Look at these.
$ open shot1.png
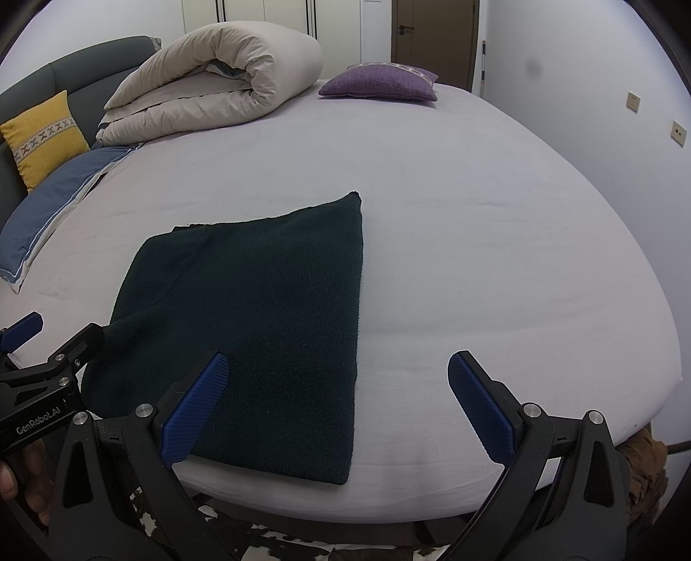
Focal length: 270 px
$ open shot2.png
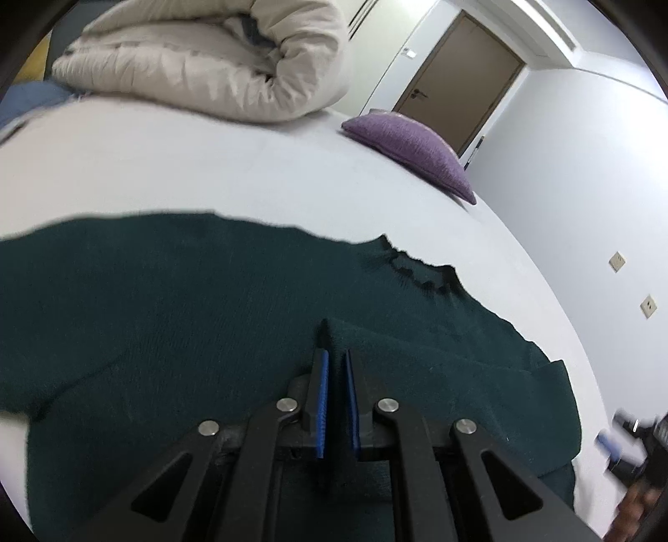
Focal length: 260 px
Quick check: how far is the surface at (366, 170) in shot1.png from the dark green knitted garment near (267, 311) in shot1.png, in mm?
Approx. 237 millimetres
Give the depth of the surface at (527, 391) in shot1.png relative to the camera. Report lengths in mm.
Approx. 127 millimetres
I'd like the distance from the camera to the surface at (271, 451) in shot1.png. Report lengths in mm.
Approx. 106 millimetres
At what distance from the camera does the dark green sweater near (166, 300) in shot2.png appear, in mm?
Approx. 113 millimetres
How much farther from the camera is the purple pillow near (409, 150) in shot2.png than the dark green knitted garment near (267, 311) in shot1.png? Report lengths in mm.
436 millimetres
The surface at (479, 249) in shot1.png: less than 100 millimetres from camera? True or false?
False
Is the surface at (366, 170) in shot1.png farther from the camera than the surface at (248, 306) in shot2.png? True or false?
True
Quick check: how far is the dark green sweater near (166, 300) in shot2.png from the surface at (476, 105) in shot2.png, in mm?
Approx. 2959 millimetres
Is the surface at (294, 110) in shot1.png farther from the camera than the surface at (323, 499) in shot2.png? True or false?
True
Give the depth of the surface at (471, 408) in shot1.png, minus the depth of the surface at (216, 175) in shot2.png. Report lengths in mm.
-143 millimetres
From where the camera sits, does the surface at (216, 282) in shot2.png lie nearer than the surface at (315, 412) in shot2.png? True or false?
False
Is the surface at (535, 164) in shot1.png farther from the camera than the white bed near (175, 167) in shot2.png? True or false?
True
